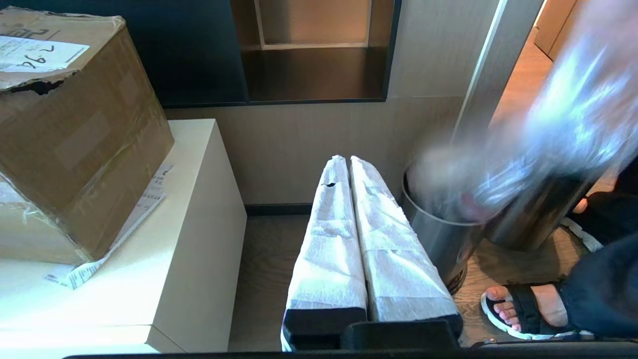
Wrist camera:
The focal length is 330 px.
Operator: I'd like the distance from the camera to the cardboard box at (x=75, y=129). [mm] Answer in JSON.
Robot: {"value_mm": 323}
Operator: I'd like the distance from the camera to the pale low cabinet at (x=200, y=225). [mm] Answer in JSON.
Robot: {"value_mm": 488}
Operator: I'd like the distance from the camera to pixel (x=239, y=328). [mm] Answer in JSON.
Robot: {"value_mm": 744}
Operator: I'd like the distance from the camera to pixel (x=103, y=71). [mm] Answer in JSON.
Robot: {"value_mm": 349}
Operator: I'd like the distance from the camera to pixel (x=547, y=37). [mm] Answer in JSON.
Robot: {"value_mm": 1597}
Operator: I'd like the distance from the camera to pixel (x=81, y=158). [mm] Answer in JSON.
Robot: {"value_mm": 337}
